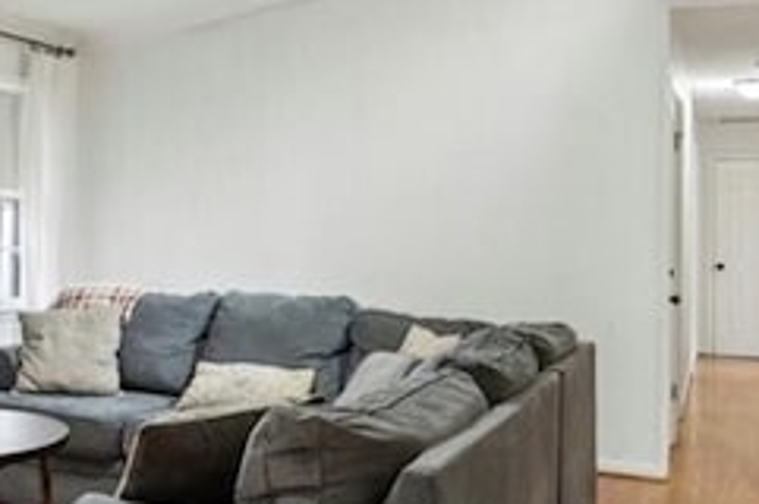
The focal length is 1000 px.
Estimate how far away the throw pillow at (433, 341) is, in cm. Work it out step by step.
Edges: (403, 336), (454, 349)
True size ≈ 22.5 cm
Size in pixels = √((454 - 403)² + (349 - 336)²) = 53 px
Depth = focal length · true size / size in pixels = 1000 · 22.5 / 53 = 424.5 cm
